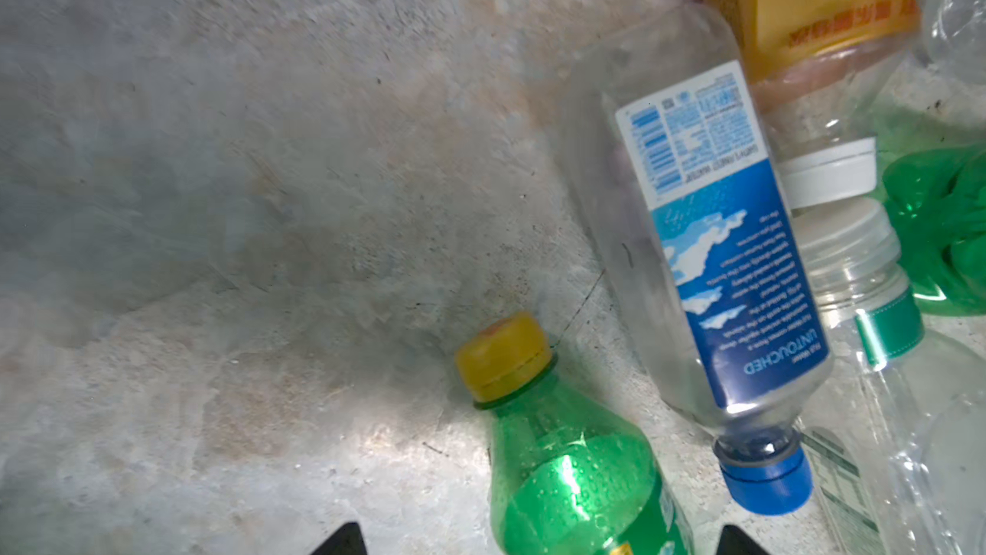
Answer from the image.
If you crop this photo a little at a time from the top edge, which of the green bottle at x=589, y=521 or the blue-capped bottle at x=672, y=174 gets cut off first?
the blue-capped bottle
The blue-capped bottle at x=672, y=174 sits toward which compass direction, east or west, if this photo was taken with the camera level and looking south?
west
